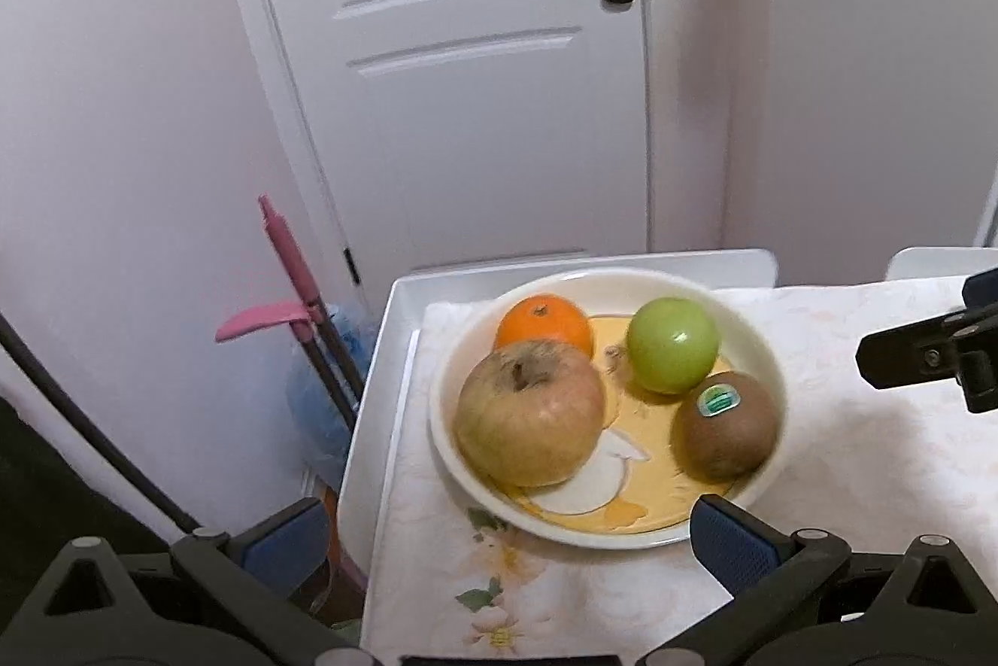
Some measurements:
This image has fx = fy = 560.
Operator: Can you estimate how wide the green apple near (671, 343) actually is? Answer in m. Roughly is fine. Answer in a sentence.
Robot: The green apple near (671, 343) has a width of 0.05m.
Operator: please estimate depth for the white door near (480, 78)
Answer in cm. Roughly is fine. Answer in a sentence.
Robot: In this image, the depth of the white door near (480, 78) is roughly 106cm.
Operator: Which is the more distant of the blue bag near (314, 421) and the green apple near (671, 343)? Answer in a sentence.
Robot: From the camera's viewpoint, the farther of the blue bag near (314, 421) and the green apple near (671, 343) is the blue bag.
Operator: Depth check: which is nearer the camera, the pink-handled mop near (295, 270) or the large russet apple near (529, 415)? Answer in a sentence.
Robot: Out of the pink-handled mop near (295, 270) and the large russet apple near (529, 415), closest to the camera is the large russet apple.
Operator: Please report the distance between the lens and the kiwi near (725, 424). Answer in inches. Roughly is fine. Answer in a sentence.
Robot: The kiwi near (725, 424) lies at roughly 10in from the camera.
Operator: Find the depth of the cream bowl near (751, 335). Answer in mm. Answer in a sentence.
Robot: The cream bowl near (751, 335) lies at roughly 313mm from the camera.
